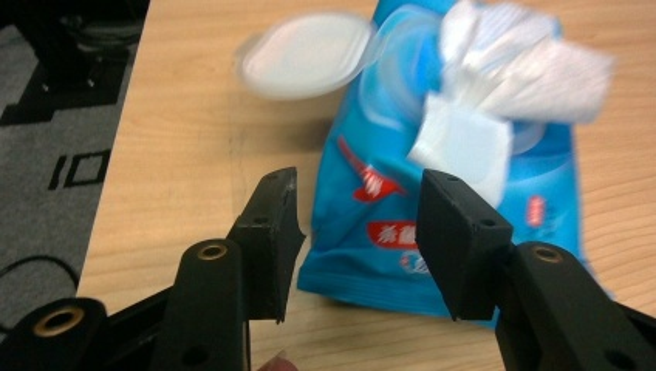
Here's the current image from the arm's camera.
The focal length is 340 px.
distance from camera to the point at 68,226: 0.983 m
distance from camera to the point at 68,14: 1.407 m
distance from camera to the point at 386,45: 0.165 m
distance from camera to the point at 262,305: 0.079 m
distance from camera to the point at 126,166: 0.214 m
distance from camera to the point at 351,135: 0.145 m
